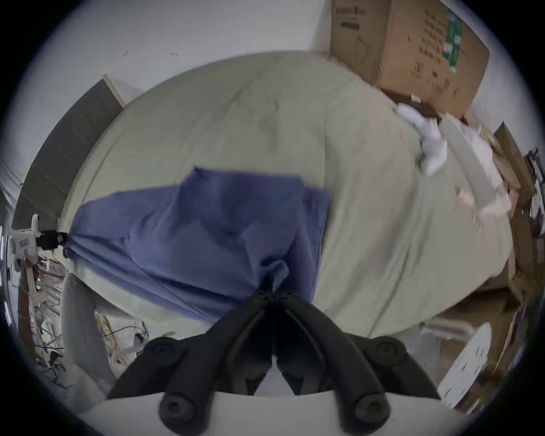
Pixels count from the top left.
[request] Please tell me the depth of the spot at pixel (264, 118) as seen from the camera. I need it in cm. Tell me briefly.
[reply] About 27.0 centimeters.
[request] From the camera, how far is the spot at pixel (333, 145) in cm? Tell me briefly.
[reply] Close to 23.0 centimeters.
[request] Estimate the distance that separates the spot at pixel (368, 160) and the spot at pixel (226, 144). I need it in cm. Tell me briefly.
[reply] approx 23.5 centimeters
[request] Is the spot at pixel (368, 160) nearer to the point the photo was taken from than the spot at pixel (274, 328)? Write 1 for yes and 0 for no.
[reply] 0
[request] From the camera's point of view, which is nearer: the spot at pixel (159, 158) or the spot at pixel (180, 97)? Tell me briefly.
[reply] Going with the spot at pixel (159, 158).
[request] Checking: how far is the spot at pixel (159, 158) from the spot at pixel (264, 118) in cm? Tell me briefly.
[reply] It comes to 22.9 centimeters.
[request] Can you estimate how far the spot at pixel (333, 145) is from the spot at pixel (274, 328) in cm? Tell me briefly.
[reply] ~25.5 centimeters
